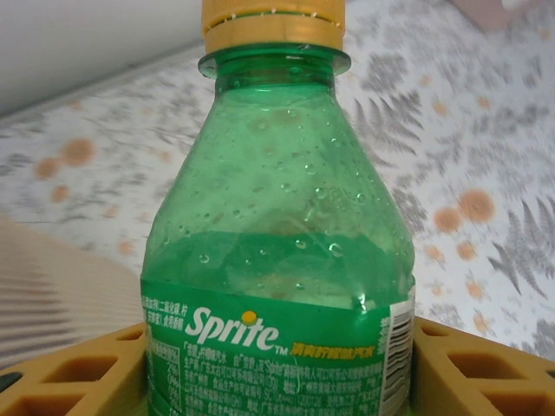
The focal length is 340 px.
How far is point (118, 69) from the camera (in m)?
0.484
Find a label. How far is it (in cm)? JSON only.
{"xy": [228, 354], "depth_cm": 5.4}
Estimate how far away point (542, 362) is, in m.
0.065
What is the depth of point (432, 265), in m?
0.378
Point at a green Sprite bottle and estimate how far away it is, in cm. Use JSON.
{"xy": [278, 282], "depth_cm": 5.3}
